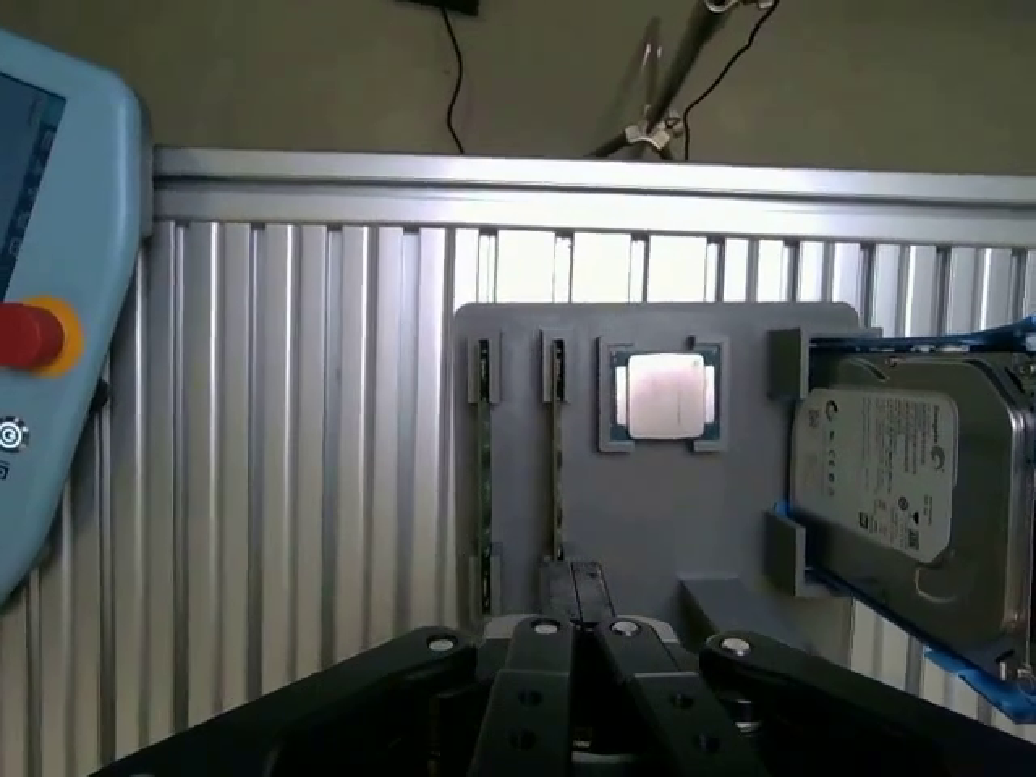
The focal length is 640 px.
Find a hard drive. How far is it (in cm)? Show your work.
Pixel: (899, 470)
Edge pixels: (912, 342), (912, 633)
Size in the image = 633 - 342 = 291 px
Actual size ~ 10.6 cm
Depth = focal length * actual size / size in the image = 640 * 10.6 / 291 = 23.3 cm
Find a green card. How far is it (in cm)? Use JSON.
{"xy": [483, 470], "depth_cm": 31.9}
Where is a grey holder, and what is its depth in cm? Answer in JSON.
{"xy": [745, 347], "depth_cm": 32.6}
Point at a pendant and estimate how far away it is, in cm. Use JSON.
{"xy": [57, 292], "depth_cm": 28.7}
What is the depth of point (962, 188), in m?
0.33
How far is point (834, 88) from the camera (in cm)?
114.3
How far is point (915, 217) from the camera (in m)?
0.33
